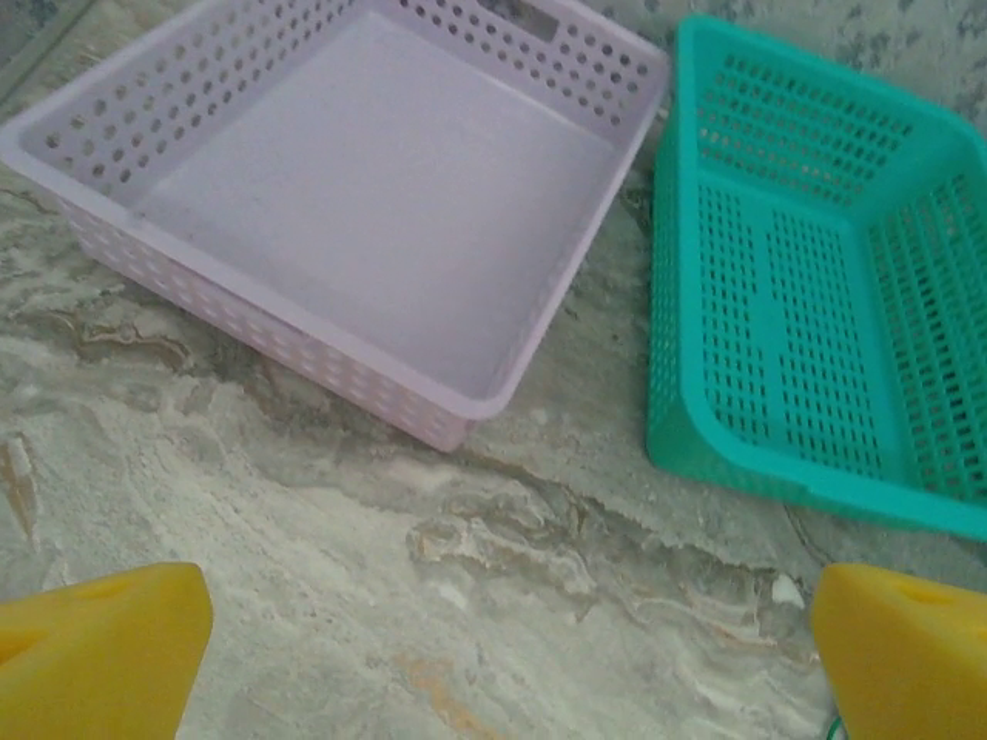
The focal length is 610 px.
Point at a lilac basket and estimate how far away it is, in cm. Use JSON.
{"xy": [355, 201], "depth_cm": 39.9}
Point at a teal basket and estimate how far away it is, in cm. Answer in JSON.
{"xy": [771, 309], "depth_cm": 45.8}
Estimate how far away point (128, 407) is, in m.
0.303
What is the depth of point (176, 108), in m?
0.350
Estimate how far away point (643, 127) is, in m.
0.391
